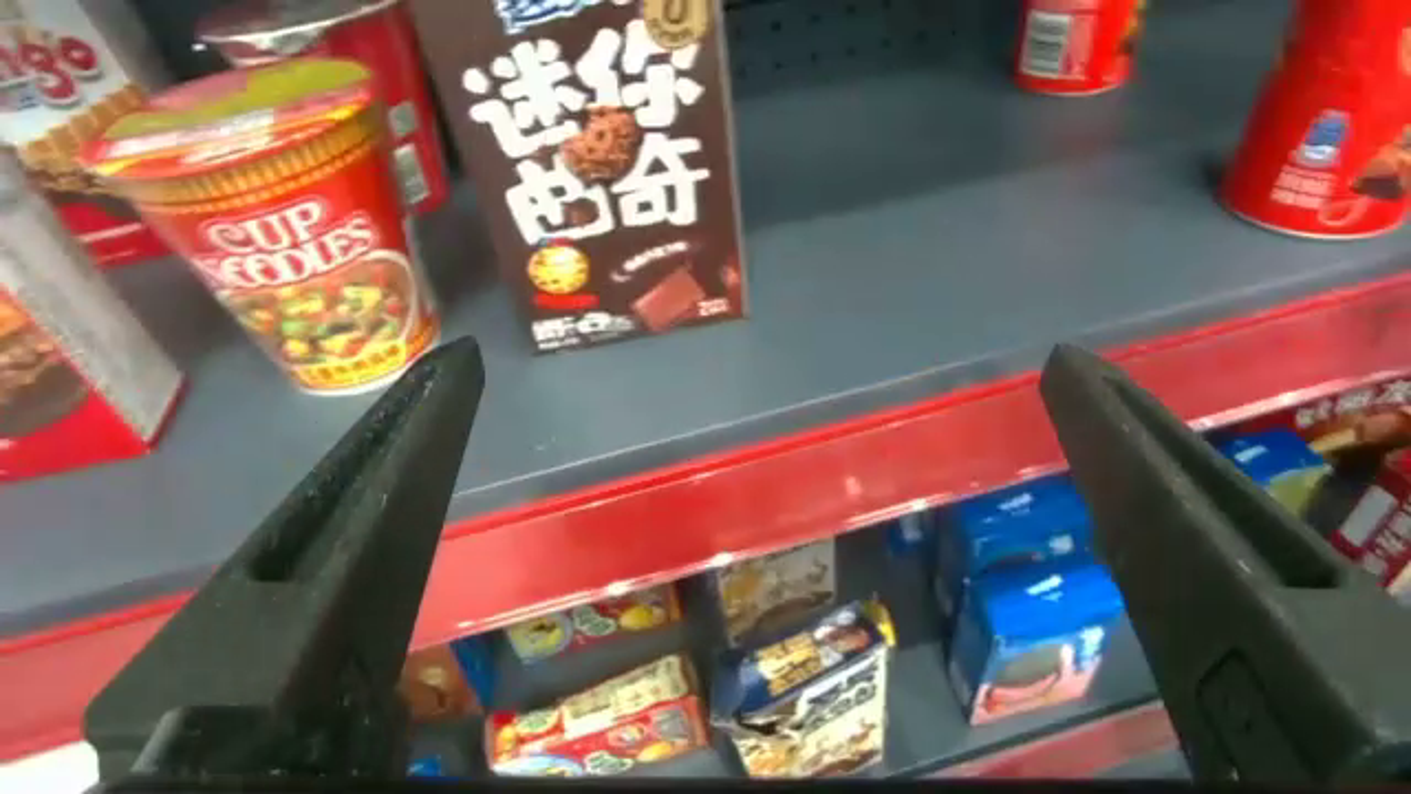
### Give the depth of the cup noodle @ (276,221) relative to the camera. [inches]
About 8.8 inches from the camera.

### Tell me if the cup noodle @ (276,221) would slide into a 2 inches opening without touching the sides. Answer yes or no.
no

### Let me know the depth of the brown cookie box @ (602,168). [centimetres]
Roughly 23.5 centimetres.

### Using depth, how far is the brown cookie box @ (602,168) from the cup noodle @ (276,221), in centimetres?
About 10.3 centimetres apart.

